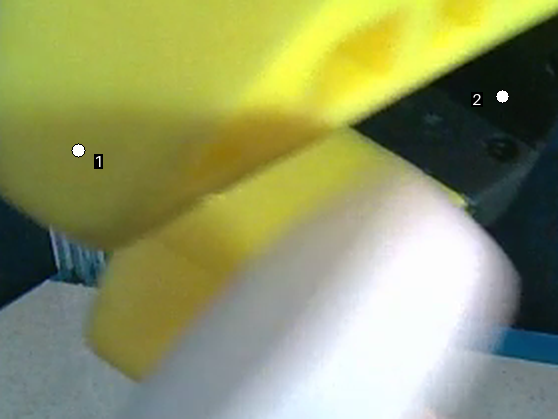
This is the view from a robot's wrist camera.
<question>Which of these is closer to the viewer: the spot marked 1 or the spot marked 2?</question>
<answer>the spot marked 1</answer>
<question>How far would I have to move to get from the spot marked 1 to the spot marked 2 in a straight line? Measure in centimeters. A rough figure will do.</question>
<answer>~9 centimeters</answer>
